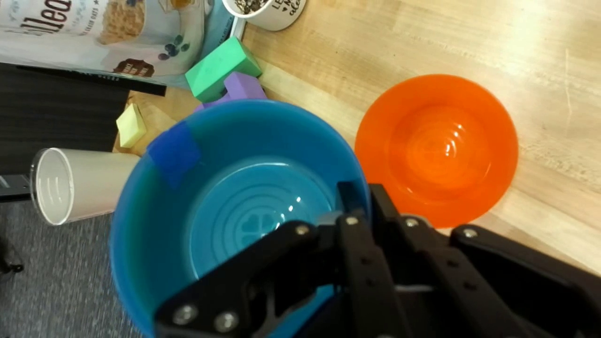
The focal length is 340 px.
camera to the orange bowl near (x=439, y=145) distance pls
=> 311 mm.
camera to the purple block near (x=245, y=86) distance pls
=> 364 mm.
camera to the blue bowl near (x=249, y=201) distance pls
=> 203 mm.
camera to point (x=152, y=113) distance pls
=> 522 mm.
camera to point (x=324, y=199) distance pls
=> 195 mm.
